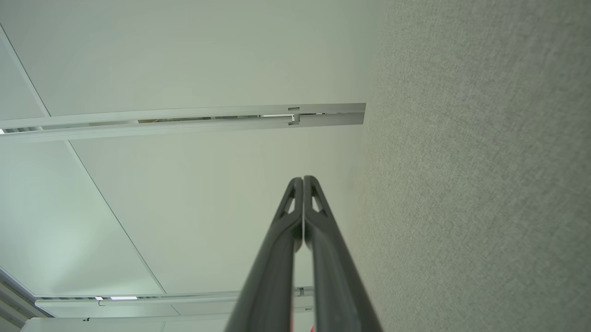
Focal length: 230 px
Looking at this photo, what's the depth of the surface at <183, 234> (cm)? Leave out the unit.
Answer: 99.1
Is the surface at <401, 136> nearer to the camera than the surface at <346, 66>, or the other way round?
Answer: surface at <401, 136>
Could you estimate how much farther the surface at <61, 303> is from the camera than the surface at <94, 192> (cm)? Leave out the unit.
Answer: 41.5
What's the distance between the surface at <183, 234> and the surface at <167, 59> (cm)? Leave out the unit.
Answer: 71.7
Depth reading at the surface at <215, 304> (cm)? Leave out the unit.
Answer: 127.5
In three-dimensional space, how far apart are the surface at <346, 66> and the surface at <94, 192> (cm)? Leave out the unit.
Answer: 100.3
Could you estimate how far the surface at <167, 59> is from the camera (cm)? Leave out the unit.
Answer: 62.2
What is the distance between the surface at <401, 136> and the surface at <215, 304>, measured point to point (cm)? Leave out the unit.
Answer: 142.9
